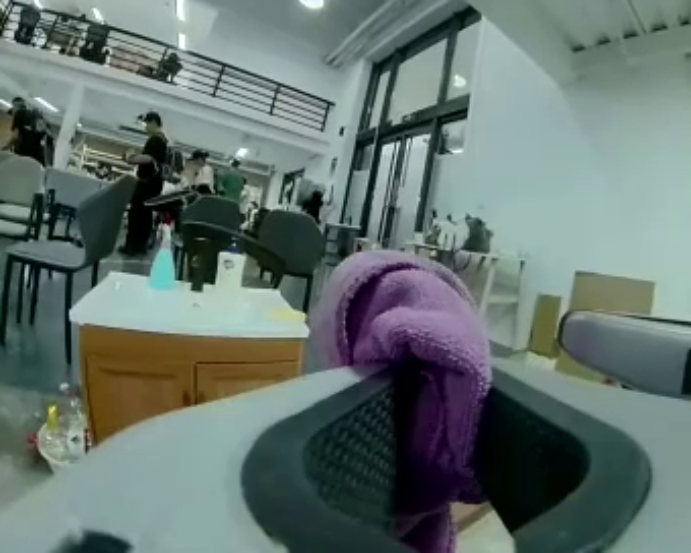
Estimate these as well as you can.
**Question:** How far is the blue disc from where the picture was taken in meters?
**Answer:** I can't answer that: there isn't a blue disc in the photo.

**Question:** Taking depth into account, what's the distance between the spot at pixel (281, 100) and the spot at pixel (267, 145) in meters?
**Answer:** approx. 1.02 meters

